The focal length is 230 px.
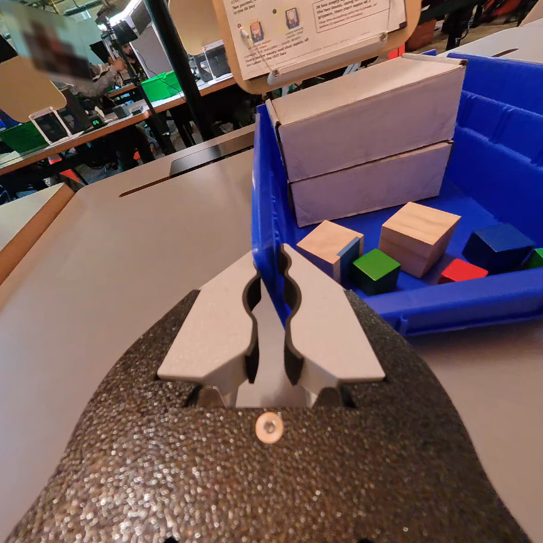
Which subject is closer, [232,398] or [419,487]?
[419,487]

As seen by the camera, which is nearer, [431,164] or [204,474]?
[204,474]

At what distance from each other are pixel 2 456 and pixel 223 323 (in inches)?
9.89

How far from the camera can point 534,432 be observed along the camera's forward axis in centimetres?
11.6

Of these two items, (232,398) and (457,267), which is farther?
(457,267)

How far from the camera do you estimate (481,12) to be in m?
3.49

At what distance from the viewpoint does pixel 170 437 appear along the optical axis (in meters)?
0.05

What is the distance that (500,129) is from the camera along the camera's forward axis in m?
0.19

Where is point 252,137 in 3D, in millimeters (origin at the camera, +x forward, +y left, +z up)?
(538, 44, 316)

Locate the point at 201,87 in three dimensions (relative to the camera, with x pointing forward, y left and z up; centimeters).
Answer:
(140.0, 43.2, 113.1)

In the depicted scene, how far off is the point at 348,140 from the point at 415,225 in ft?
0.32

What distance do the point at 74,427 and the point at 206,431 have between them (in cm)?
21.1

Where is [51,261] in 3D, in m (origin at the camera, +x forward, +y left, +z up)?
(0.378, 0.366, 0.017)

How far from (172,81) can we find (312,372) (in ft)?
6.40

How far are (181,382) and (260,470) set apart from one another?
3.1 centimetres

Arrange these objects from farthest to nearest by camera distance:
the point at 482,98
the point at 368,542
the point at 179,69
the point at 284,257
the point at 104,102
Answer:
the point at 104,102
the point at 179,69
the point at 482,98
the point at 284,257
the point at 368,542

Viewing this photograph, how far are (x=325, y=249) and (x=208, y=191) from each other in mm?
300

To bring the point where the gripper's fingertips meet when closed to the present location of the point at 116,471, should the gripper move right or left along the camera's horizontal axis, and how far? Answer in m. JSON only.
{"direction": "left", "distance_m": 0.030}

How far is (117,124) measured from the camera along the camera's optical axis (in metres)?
1.36

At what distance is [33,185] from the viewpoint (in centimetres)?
173.0

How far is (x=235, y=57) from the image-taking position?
0.41 metres

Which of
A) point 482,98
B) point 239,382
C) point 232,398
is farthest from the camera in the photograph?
point 482,98

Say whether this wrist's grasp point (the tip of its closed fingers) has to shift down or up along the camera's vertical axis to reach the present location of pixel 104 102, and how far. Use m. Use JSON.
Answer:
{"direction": "up", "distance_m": 1.357}

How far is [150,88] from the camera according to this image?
4.776ft

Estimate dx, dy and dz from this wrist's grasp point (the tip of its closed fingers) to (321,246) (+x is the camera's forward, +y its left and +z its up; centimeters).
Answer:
(3.1, -4.0, 0.6)

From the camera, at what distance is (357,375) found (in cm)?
6.5

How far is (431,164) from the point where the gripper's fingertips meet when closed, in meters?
0.19
